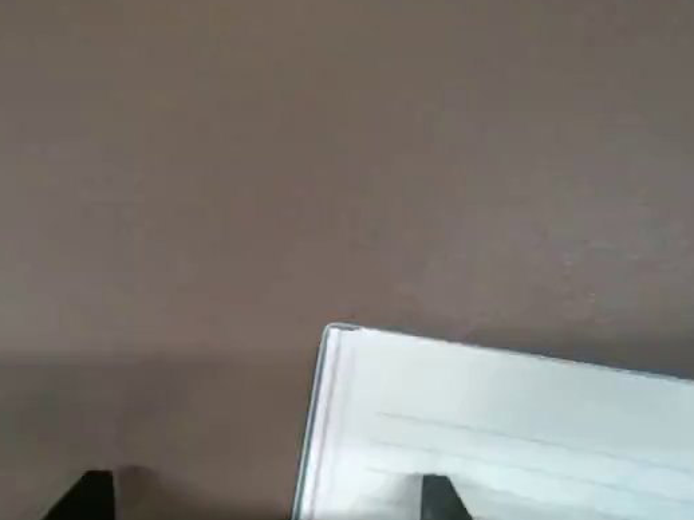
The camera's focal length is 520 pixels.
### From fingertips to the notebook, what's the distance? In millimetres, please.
90 mm

